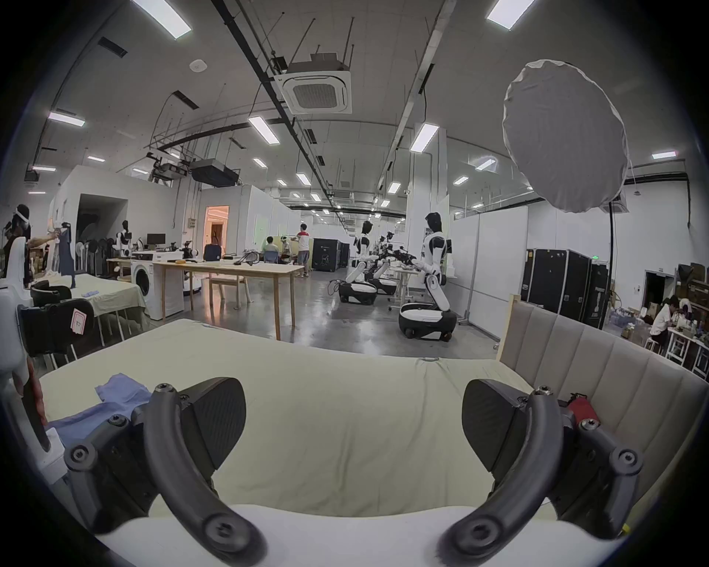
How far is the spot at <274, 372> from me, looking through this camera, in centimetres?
75.4 centimetres
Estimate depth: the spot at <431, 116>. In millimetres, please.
4311 millimetres
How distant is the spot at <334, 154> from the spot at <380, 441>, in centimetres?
877.3 centimetres
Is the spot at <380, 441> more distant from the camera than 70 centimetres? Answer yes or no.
no
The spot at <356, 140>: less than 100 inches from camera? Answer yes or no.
no
